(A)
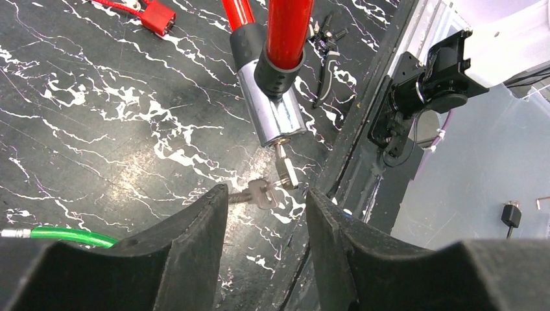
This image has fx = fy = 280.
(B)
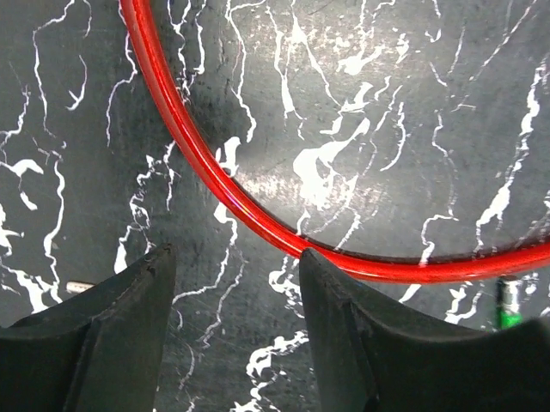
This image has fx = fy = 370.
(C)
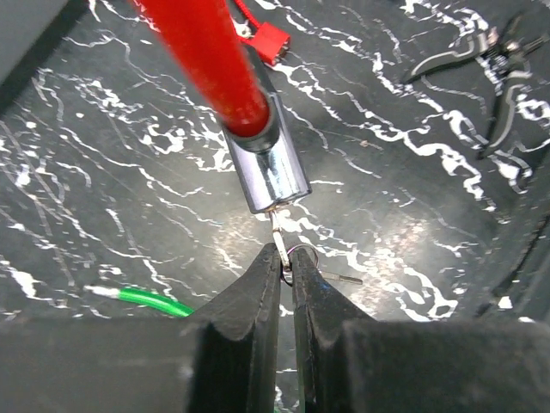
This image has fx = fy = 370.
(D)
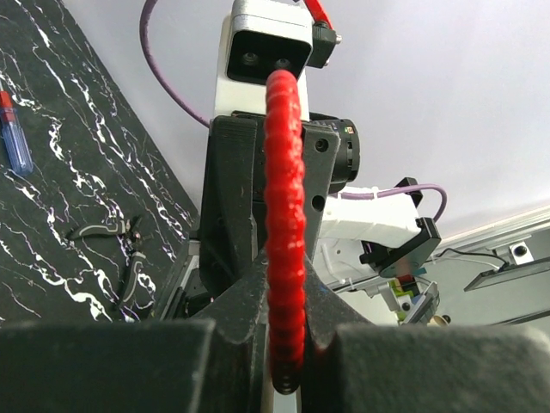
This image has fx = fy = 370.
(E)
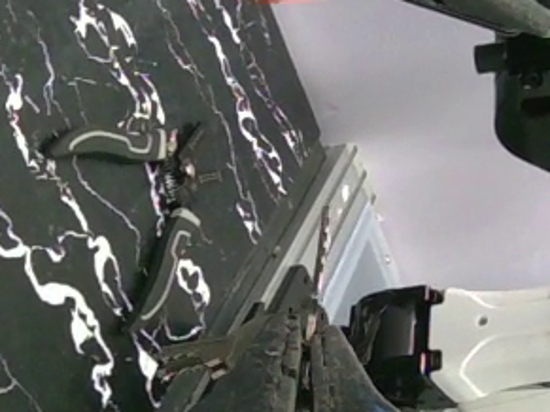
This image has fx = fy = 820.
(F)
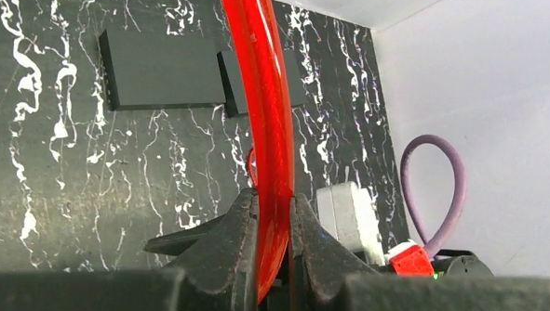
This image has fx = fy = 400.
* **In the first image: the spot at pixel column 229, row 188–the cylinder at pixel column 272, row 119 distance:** 9.8 inches.
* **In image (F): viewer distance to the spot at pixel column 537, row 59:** 28.6 inches.
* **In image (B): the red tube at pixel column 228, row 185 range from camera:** 8.1 inches.
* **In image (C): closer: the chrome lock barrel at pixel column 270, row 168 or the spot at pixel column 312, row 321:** The spot at pixel column 312, row 321.
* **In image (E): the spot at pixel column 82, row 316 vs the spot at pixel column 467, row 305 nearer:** The spot at pixel column 82, row 316.
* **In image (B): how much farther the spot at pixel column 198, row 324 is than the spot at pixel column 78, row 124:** 2.6 inches.
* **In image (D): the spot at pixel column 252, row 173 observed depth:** 8.0 inches.
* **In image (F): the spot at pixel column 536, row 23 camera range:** 28.5 inches.
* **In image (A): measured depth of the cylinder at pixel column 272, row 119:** 5.2 inches.
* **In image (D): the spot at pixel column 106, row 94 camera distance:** 26.6 inches.
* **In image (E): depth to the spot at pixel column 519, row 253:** 33.3 inches.
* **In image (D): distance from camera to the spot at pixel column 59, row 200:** 19.4 inches.
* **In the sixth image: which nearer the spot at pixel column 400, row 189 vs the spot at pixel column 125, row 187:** The spot at pixel column 125, row 187.
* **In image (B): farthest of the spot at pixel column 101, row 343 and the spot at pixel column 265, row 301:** The spot at pixel column 265, row 301.
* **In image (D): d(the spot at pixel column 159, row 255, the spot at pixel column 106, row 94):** 11.9 inches.
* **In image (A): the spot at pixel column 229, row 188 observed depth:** 14.5 inches.
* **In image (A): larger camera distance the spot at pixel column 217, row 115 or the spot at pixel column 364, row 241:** The spot at pixel column 217, row 115.
